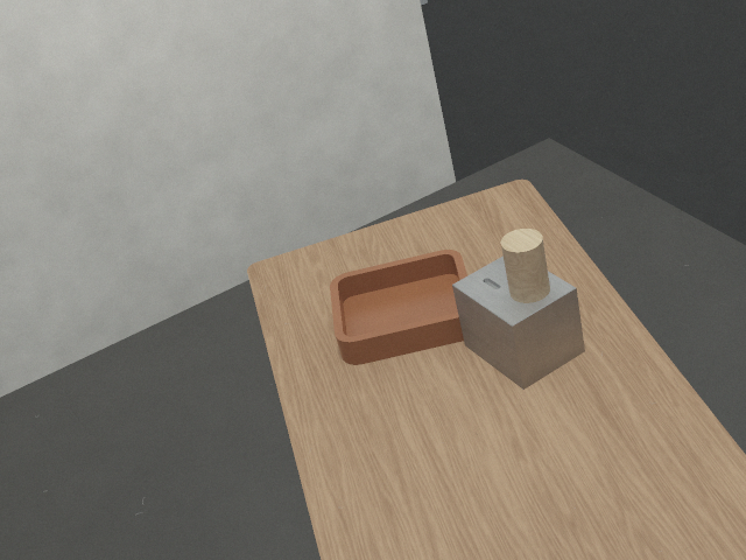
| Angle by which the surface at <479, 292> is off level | 0 degrees |
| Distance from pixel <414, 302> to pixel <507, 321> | 15 cm |
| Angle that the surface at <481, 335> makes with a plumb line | 0 degrees |
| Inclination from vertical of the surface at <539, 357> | 0 degrees |
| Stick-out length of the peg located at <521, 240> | 4 cm |
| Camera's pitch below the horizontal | 34 degrees |
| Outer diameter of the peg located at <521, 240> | 3 cm |
